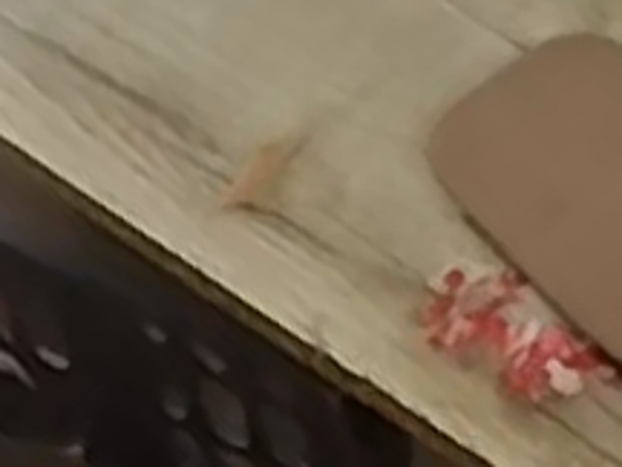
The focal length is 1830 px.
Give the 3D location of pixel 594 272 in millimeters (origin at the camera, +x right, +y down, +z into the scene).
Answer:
(84, 11, 539)

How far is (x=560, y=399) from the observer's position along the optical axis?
521mm

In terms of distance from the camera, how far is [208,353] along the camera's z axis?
69.0cm

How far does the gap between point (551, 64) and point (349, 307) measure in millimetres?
109

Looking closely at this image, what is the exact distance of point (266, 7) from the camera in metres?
0.63

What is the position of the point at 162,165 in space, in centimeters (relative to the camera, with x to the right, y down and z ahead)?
(-4.6, -2.1, 58.8)

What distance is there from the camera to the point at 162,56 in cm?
61.8

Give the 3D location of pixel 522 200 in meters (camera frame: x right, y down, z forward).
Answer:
(0.064, -0.010, 0.558)

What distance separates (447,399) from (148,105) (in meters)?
0.15

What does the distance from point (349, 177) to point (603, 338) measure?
9.8 centimetres

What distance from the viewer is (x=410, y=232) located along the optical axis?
1.832 feet

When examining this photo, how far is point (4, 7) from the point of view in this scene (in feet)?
2.12

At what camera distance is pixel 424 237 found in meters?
0.56

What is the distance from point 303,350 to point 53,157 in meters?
0.11

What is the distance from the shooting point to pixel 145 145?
1.952 ft

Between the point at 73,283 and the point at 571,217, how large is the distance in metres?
0.24

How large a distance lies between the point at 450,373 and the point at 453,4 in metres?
0.15

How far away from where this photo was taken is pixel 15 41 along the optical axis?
0.63m
